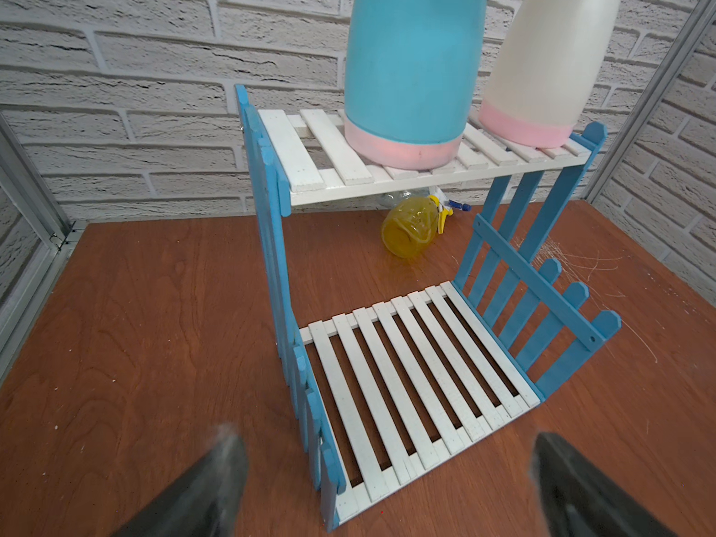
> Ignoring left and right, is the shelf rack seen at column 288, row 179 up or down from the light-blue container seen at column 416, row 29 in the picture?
down
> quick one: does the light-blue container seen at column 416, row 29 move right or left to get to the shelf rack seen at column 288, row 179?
left
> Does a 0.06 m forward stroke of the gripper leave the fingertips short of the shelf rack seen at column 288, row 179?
yes
